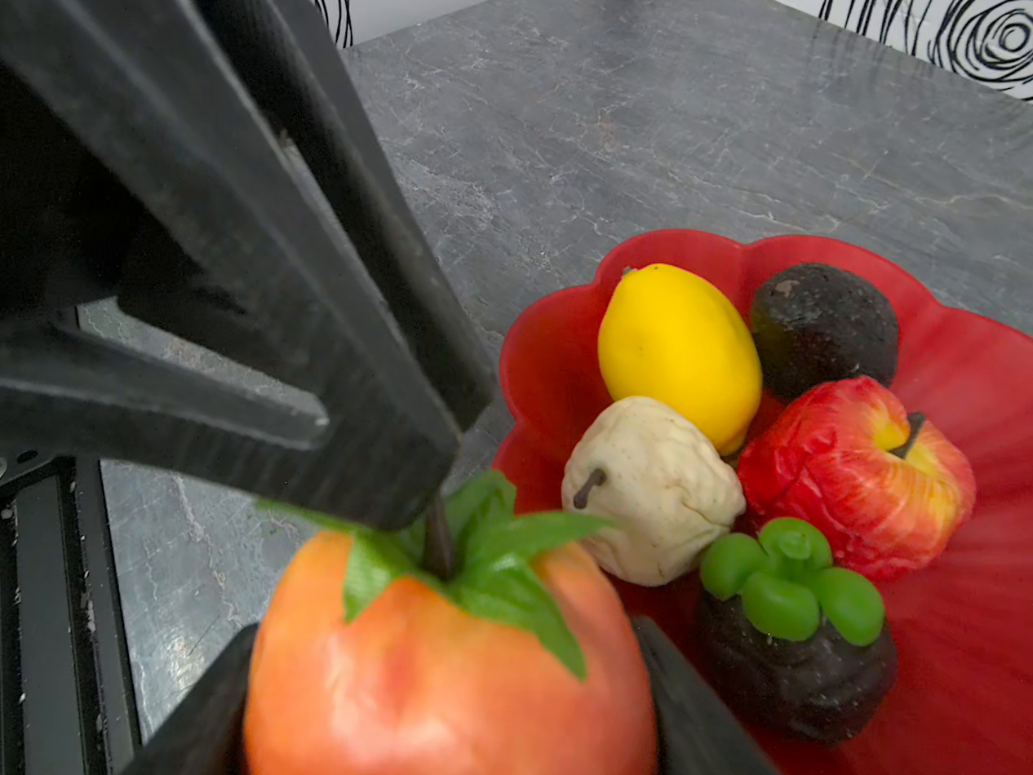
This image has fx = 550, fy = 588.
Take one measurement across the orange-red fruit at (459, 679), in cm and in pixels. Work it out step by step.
Actual span ≈ 5.3 cm
Edges: (250, 679), (647, 679)
Span in the image = 647 - 250 = 397 px
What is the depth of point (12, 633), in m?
0.246
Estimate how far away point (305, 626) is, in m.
0.072
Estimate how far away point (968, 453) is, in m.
0.245
